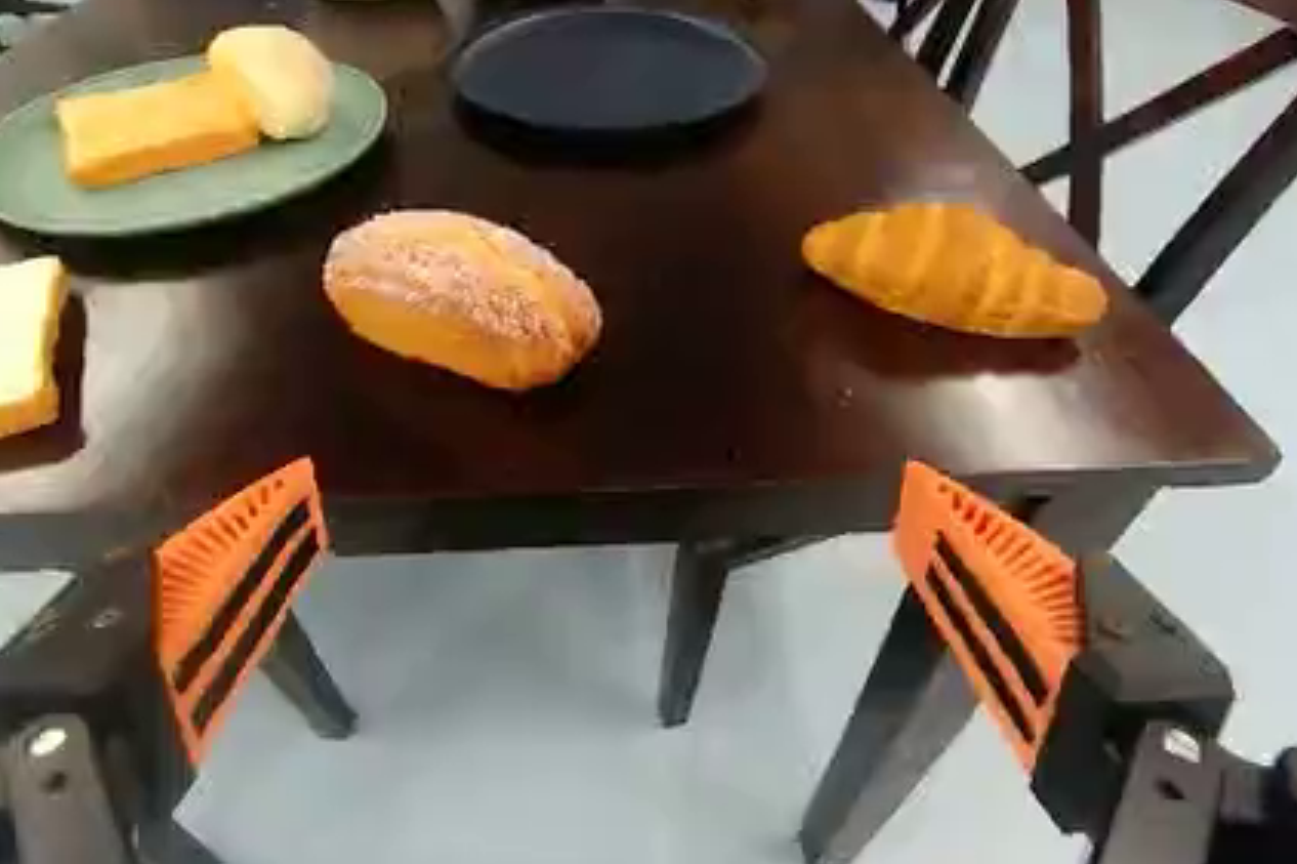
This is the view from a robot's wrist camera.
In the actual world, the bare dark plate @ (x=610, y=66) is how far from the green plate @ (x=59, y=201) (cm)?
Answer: About 39.5 cm
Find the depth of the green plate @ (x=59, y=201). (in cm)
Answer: About 42.5 cm
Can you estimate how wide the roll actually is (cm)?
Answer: About 5.5 cm
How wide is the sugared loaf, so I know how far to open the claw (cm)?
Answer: About 6.7 cm
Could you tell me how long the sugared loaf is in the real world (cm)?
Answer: About 12.4 cm
